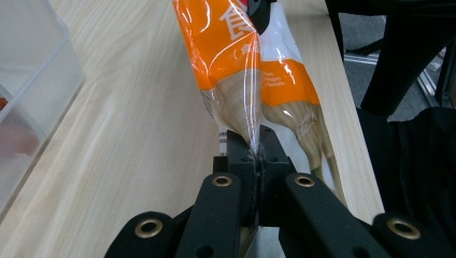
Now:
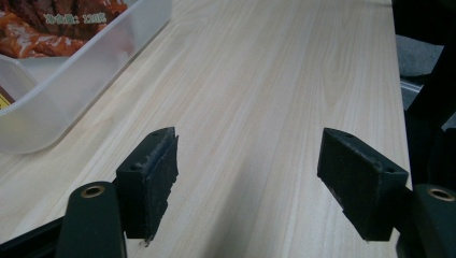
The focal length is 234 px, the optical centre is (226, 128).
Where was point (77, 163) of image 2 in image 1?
out of view
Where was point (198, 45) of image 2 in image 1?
[124, 108]
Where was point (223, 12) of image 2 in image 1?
[148, 53]
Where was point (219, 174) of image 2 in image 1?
out of view
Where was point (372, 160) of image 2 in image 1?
on the gripper
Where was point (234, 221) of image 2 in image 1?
out of view
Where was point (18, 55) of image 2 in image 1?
out of view
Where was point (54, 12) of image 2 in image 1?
out of view
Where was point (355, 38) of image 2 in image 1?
hidden
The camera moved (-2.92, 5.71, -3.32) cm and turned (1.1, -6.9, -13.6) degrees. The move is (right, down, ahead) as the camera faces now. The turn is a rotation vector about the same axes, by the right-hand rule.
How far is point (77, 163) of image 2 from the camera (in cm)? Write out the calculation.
In image 1: out of view, so can't triangulate
Depth by eye: about 16.1 cm
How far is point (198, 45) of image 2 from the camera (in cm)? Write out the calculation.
In image 1: (124, 108)
Lens distortion: small
With the camera's turn undone = (124, 108) rotated by (-1.1, 6.9, 13.6) degrees = (163, 94)
Shift in y = 94 - 45 = 49 px
Pixels from centre = 94 - 128 = -34 px
Depth = (focal length * move down - pixels from centre * move ahead) / shift = (234 * 5.71 - (-34) * (-3.32)) / 49 = (1336.14 - 112.88) / 49 = 1223.26 / 49 = 25.0 cm
